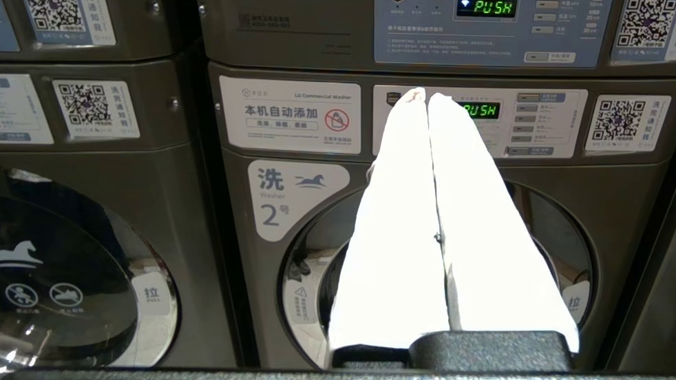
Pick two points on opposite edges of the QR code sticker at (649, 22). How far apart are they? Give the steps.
Physical size ≈ 6.4 cm
Opposite edges: (622, 21), (672, 23)
Apparent size = √((672 - 622)² + (23 - 21)²) = 50 px
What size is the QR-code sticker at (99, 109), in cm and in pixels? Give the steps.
Physical size ≈ 9.6 cm
Opposite edges: (61, 109), (133, 109)
Apparent size = 133 - 61 = 72 px
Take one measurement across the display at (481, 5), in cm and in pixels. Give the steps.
Physical size ≈ 7.1 cm
Opposite edges: (457, 5), (517, 7)
Apparent size = √((517 - 457)² + (7 - 5)²) = 60 px
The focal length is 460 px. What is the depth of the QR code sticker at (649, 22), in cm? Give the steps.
Depth = focal length × physical size / apparent size = 460 × 6.4 / 50 = 58.9 cm
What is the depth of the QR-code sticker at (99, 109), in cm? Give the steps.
Depth = focal length × physical size / apparent size = 460 × 9.6 / 72 = 61.3 cm
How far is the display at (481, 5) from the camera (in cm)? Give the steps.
Depth = focal length × physical size / apparent size = 460 × 7.1 / 60 = 54.4 cm
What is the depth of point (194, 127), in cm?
67.4
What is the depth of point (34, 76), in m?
0.593
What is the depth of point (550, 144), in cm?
62.8
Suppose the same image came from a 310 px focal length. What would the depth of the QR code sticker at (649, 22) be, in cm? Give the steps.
Depth = focal length × physical size / apparent size = 310 × 6.4 / 50 = 39.7 cm
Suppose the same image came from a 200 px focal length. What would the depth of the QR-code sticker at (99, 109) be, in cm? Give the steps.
Depth = focal length × physical size / apparent size = 200 × 9.6 / 72 = 26.7 cm
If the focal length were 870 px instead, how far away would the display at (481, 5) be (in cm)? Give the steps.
Depth = focal length × physical size / apparent size = 870 × 7.1 / 60 = 103.0 cm
